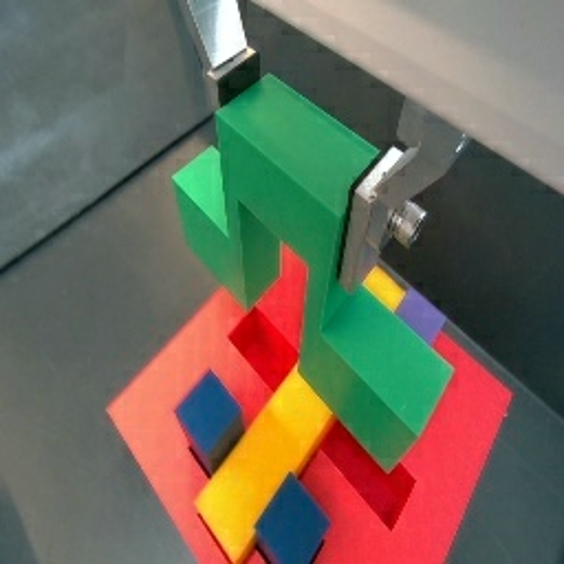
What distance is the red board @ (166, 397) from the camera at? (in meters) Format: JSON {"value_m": 0.270}
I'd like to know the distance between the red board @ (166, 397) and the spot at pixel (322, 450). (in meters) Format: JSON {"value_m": 0.130}
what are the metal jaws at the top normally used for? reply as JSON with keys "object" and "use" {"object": "gripper jaws", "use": "grasping and holding parts"}
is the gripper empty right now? No, it's holding a green block.
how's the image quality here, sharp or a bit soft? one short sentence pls The image is a bit soft and low-res, but the main parts are clear.
